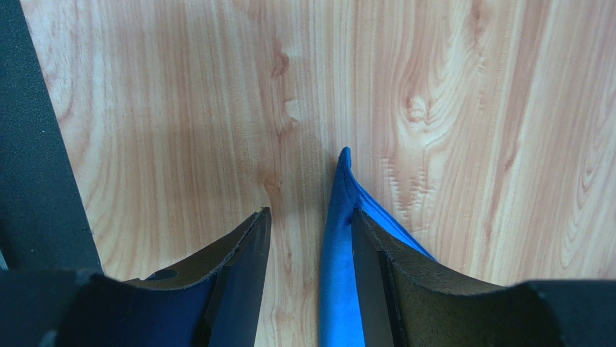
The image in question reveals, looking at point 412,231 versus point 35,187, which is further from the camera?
point 412,231

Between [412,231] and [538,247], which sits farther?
[538,247]

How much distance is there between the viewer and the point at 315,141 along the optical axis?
159 mm

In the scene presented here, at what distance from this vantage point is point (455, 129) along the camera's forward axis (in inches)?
7.72

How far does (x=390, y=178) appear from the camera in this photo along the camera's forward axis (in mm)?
186

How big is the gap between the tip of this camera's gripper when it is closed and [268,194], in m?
0.025

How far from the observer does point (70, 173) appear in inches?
4.76

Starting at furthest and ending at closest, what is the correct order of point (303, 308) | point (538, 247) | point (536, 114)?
point (538, 247) > point (536, 114) > point (303, 308)

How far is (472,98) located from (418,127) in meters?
0.044

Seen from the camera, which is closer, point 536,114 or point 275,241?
point 275,241

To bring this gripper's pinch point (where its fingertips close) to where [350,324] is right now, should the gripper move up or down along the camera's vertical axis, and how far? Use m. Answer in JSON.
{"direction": "down", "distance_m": 0.074}

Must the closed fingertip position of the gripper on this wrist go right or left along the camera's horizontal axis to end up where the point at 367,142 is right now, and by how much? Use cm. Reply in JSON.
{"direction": "right", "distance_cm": 3.1}

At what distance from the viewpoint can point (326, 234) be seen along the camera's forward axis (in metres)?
0.176

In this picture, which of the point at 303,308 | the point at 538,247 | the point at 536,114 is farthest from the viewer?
the point at 538,247

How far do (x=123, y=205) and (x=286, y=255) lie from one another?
0.273 ft

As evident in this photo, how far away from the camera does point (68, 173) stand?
0.121 metres

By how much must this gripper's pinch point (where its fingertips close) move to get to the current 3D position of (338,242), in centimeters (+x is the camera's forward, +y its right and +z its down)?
(2.5, 1.5, 1.8)

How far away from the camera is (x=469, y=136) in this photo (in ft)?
0.665

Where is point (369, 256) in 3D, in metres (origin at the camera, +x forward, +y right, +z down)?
(0.101, 0.018, 0.026)

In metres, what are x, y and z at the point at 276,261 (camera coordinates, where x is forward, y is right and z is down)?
(0.170, -0.020, 0.047)

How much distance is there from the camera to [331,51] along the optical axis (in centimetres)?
14.8

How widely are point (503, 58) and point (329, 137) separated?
5.04 inches

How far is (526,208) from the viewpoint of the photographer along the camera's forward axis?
0.834 ft

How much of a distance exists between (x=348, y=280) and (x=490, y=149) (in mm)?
133

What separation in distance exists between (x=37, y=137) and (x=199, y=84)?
0.062 m

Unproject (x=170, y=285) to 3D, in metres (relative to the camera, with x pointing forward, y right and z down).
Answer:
(0.060, -0.028, 0.021)
